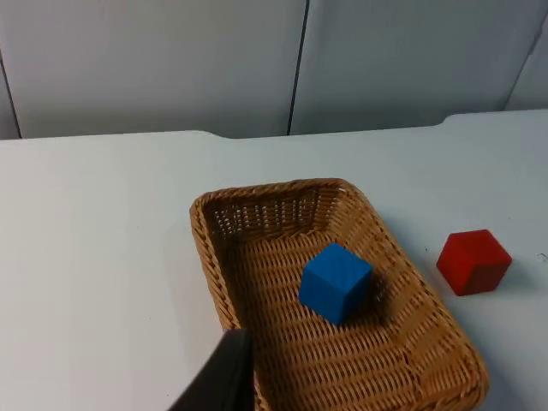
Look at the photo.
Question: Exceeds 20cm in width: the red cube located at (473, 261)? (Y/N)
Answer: N

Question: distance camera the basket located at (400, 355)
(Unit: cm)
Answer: 50.3

